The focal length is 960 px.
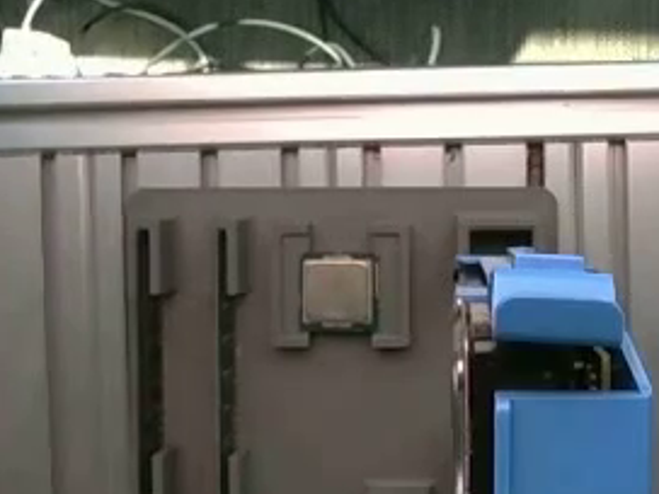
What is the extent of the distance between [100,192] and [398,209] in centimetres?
14.8

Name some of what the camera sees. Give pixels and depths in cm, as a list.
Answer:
- grey holder (224,456): 45.8 cm

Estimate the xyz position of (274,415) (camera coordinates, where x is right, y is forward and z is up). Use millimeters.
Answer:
(-25, 476, -81)

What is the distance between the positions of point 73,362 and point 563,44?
37.02 inches

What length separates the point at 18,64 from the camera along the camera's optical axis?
1370 millimetres

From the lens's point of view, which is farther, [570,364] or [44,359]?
[44,359]

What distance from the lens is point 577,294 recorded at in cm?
11.8

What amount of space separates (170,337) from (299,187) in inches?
3.78

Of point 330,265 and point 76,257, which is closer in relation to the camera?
point 330,265

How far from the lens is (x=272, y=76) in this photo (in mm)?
475

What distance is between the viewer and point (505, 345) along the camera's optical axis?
0.391 ft

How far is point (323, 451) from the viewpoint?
1.552ft

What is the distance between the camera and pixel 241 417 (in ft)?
1.568

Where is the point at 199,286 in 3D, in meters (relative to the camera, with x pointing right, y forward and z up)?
(-0.061, 0.477, -0.019)

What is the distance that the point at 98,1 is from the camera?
54.02 inches

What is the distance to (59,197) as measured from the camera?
49.6 cm

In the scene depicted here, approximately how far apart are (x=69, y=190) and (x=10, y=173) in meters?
0.030

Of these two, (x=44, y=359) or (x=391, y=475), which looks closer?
(x=391, y=475)
